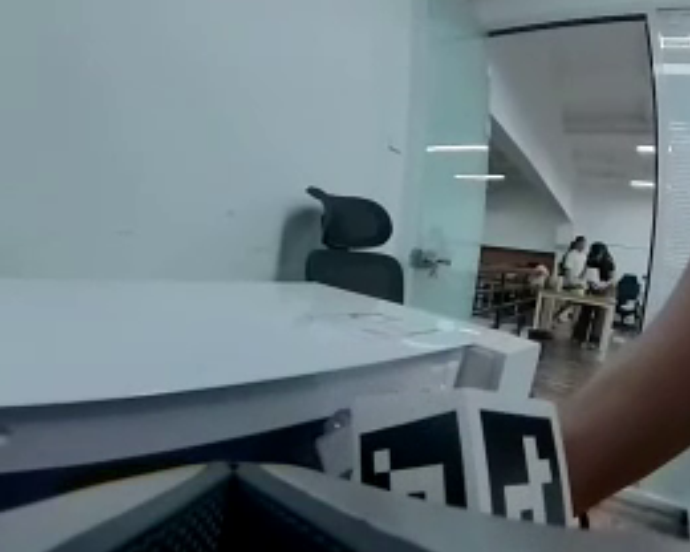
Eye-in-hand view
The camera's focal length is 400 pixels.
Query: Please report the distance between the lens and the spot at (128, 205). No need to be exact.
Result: approximately 73 cm
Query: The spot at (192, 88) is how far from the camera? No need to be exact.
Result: approximately 81 cm
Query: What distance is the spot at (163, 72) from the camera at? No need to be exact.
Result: approximately 74 cm
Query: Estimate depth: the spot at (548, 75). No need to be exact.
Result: approximately 342 cm
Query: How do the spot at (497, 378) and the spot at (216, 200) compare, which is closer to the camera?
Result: the spot at (497, 378)
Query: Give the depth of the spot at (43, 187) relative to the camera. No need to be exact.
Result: approximately 58 cm
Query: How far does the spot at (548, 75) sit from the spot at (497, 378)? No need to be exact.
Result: approximately 406 cm
